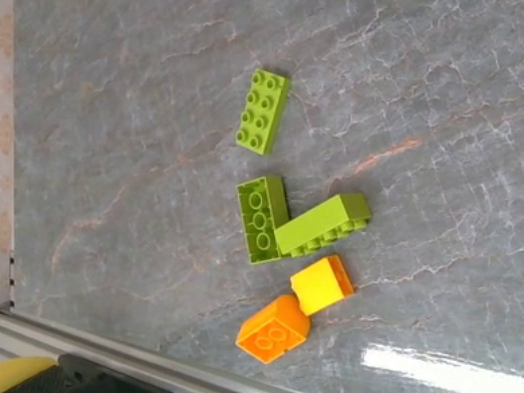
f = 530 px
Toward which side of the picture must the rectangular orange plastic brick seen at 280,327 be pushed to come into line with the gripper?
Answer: right
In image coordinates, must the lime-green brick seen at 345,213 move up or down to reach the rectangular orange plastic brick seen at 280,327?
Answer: down
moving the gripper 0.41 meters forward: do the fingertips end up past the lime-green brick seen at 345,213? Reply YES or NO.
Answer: YES
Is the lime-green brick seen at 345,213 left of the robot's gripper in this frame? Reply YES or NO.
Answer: NO
